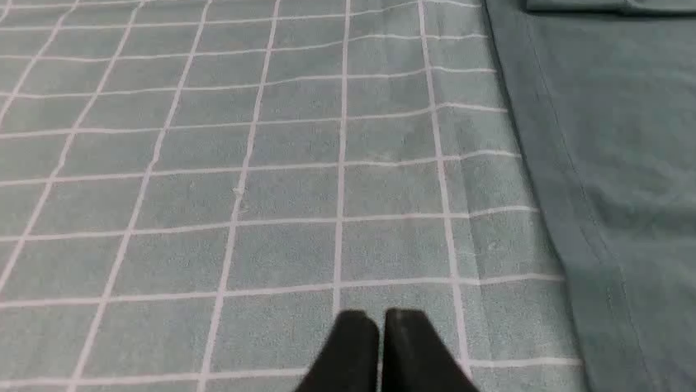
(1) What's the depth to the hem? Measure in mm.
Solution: 340
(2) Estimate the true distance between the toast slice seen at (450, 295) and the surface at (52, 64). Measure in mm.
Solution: toast slice not found
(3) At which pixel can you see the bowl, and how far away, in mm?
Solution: no bowl in this image
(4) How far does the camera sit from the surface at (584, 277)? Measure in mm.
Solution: 305
